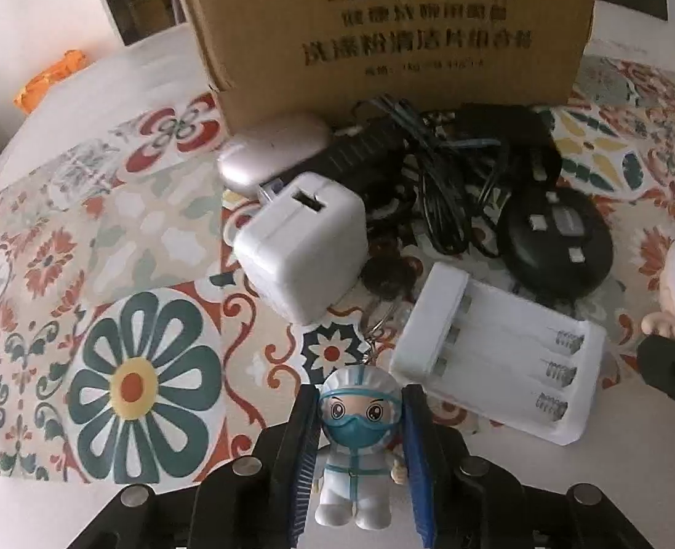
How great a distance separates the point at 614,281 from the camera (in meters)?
0.144

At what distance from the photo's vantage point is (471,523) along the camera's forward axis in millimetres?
58

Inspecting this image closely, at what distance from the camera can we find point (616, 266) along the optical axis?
0.148 metres

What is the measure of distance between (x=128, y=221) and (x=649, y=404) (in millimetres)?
289

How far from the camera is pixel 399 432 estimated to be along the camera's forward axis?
0.105m

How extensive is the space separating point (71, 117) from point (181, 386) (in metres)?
0.393

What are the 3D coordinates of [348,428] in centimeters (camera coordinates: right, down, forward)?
(0.3, 4.2, 9.8)

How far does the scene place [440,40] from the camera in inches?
6.72

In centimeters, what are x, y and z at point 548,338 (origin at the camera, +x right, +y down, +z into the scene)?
(8.0, 2.3, 12.6)

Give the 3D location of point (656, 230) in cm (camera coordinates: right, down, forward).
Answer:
(17.8, -2.9, 15.6)

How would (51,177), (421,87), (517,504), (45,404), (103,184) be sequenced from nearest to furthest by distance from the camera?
(517,504), (45,404), (421,87), (103,184), (51,177)

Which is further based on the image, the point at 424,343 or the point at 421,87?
the point at 421,87

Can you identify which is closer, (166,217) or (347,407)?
(347,407)

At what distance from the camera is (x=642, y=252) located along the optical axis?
15.0cm

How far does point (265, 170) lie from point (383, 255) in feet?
0.227

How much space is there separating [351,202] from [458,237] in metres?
0.052

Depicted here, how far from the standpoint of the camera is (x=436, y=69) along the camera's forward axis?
188 mm

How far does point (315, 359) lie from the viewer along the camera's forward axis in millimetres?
144

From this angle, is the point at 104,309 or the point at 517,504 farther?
the point at 104,309

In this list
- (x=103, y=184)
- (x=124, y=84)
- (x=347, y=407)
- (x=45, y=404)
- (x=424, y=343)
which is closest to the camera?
(x=347, y=407)

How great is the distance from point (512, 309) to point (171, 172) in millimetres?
214

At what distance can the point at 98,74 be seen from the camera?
1.328 ft

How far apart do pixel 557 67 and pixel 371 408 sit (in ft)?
0.768
